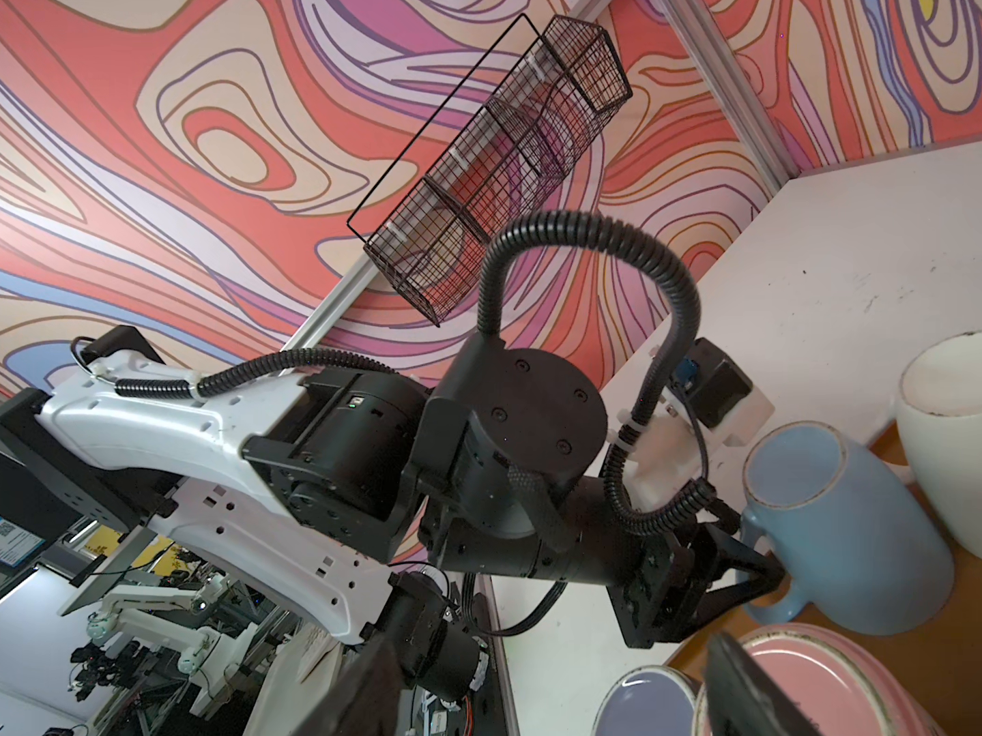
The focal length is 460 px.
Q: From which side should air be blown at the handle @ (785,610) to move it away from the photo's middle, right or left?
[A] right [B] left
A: B
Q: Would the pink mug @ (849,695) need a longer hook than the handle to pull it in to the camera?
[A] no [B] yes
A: A
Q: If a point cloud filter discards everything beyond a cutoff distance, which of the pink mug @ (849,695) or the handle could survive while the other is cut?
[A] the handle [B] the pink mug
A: B
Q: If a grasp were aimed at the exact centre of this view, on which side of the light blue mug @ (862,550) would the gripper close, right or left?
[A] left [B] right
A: A
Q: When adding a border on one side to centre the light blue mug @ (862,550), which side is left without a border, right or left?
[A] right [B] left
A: B
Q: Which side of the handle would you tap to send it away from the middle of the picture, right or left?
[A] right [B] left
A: B
